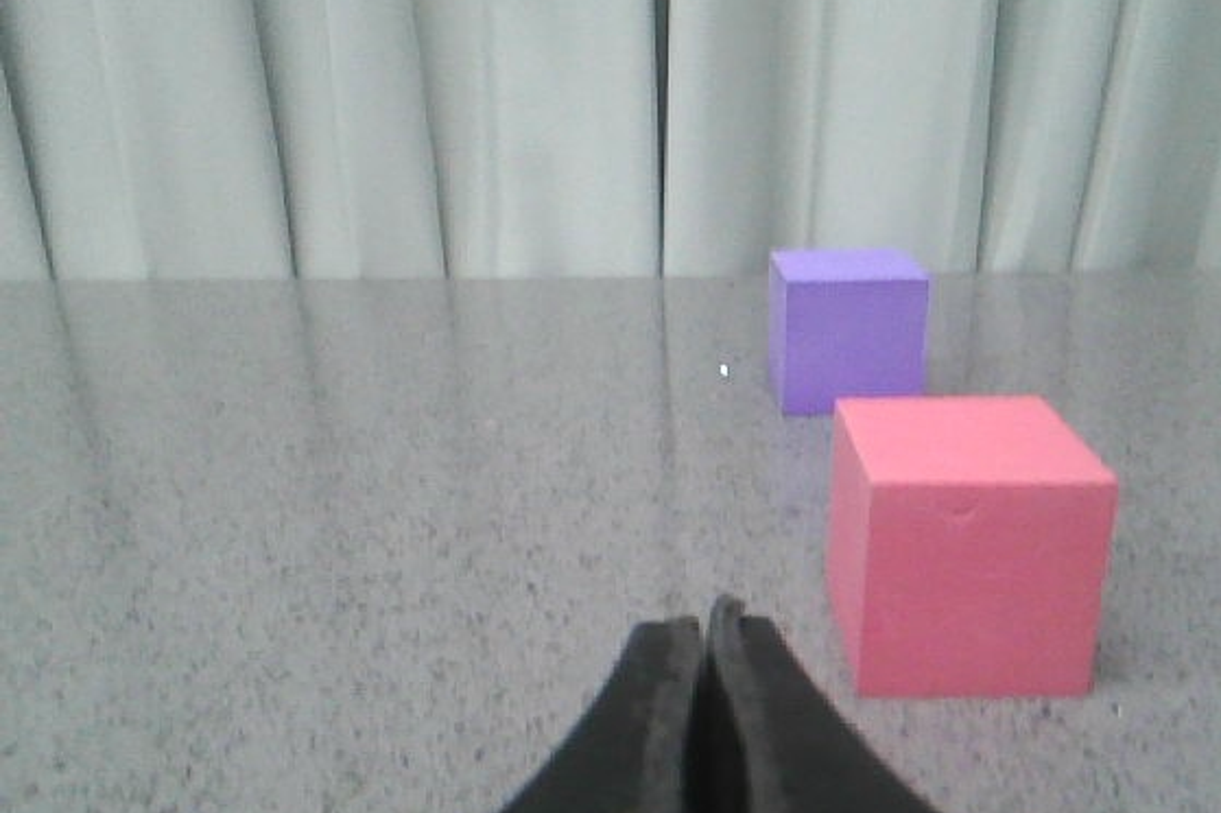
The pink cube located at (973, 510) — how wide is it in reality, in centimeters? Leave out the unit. 7.7
